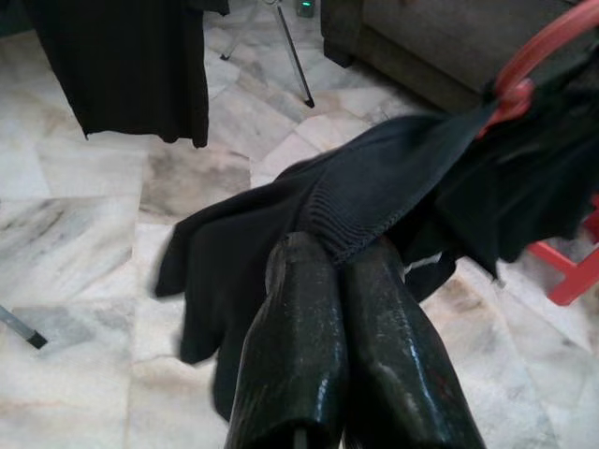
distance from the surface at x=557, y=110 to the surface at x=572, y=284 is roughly 99.6 cm
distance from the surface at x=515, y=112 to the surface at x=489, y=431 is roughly 86.3 cm
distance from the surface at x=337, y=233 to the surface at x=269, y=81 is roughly 139.3 cm
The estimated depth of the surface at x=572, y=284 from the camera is 93.4 cm.
